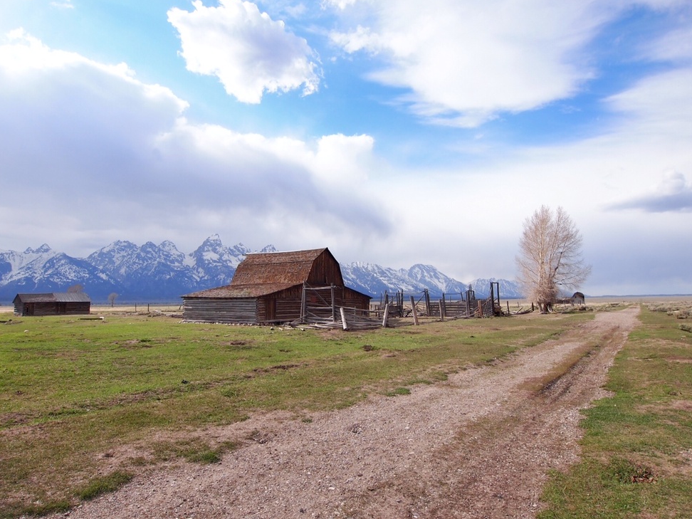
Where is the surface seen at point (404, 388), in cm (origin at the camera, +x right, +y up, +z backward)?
(201, -449, -1417)

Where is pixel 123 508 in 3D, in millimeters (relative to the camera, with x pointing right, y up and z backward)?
(-3303, -3708, -6095)

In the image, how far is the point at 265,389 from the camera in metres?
13.6

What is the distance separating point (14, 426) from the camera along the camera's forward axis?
9533mm

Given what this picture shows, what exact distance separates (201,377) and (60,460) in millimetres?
7367

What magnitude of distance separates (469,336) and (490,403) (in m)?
18.2

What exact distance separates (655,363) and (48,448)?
2248 centimetres

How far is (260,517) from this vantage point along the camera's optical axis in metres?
5.92

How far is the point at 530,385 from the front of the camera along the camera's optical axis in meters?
14.7

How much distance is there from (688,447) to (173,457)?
35.4 feet

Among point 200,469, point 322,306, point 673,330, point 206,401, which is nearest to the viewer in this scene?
point 200,469

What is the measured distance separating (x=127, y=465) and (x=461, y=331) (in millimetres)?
30791

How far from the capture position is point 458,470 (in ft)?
25.1

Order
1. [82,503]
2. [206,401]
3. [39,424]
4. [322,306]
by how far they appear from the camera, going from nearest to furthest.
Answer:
[82,503]
[39,424]
[206,401]
[322,306]

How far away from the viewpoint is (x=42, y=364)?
648 inches

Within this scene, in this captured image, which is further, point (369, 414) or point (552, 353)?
point (552, 353)

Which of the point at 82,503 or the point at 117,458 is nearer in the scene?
the point at 82,503

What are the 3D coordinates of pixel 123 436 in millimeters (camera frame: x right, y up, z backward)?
(-4899, -3917, -9041)

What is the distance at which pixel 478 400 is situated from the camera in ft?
41.7

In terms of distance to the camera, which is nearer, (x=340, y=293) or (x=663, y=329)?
(x=663, y=329)

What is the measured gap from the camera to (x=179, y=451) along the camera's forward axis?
8.35 meters

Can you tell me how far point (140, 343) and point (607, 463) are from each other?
22004 mm

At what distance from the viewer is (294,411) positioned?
11.4 meters
